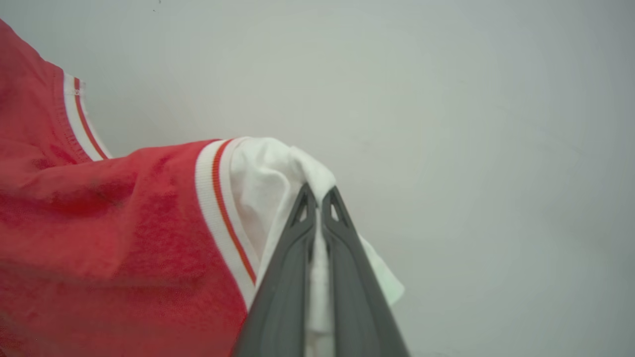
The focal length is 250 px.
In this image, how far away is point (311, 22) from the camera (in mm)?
238

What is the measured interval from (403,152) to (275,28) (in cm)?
18.7

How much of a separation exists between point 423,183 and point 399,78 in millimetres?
112

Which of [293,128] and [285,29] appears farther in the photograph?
[293,128]

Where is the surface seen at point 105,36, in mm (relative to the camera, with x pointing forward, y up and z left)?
(343, 208, 317)

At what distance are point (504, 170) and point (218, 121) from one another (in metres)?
0.368

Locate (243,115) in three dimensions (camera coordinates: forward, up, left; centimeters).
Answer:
(32.9, 8.3, 10.0)

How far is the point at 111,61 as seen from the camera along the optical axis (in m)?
0.347

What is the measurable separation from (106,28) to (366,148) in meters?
0.421

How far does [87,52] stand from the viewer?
0.352 meters

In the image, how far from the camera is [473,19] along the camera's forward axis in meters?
0.216

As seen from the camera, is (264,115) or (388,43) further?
(264,115)

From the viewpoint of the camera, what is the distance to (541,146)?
245 mm

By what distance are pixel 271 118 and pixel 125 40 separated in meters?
0.254

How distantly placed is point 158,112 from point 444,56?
0.380 metres

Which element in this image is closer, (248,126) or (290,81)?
(290,81)

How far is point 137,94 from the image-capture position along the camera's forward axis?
344 millimetres

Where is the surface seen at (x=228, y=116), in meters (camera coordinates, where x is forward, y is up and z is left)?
(0.342, 0.084, 0.126)

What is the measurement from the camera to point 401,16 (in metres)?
0.225

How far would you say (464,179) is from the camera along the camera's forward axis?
25.4 centimetres

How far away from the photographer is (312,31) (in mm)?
240
